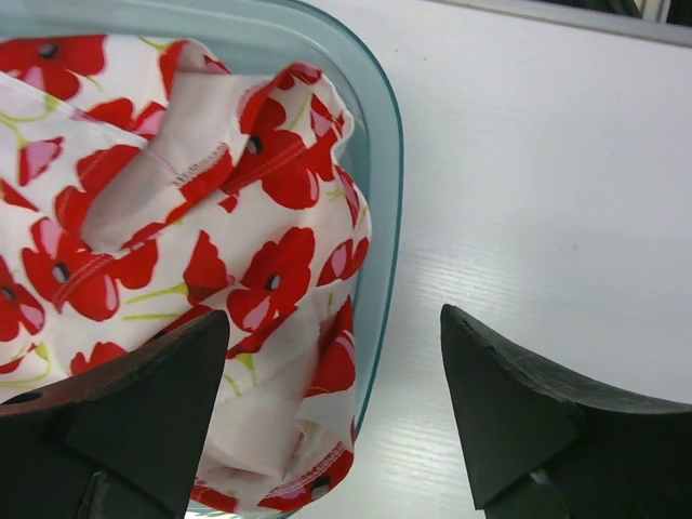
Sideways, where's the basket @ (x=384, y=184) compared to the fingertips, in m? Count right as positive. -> 0.028
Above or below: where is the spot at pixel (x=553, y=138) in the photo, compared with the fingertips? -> above
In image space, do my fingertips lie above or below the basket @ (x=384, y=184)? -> below
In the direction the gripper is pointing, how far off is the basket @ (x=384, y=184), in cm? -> 12.6
